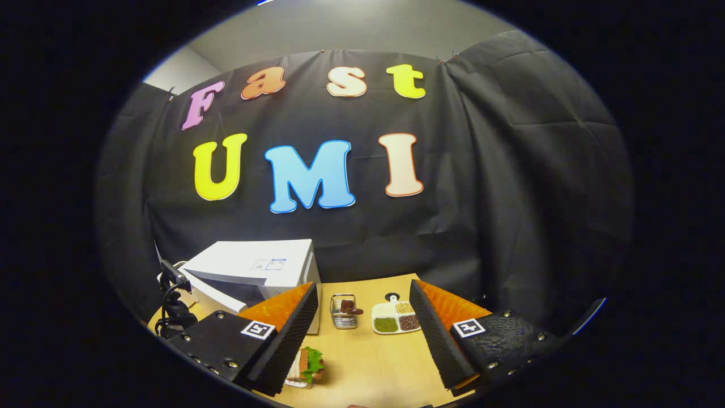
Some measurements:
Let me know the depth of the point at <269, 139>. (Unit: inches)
around 24.0 in
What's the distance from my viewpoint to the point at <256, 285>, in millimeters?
around 348 mm
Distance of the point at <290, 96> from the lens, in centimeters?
around 59.6 cm
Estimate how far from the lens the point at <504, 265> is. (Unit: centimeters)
around 55.1 cm
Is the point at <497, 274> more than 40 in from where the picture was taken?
no
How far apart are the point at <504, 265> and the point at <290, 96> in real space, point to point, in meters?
around 1.227 m
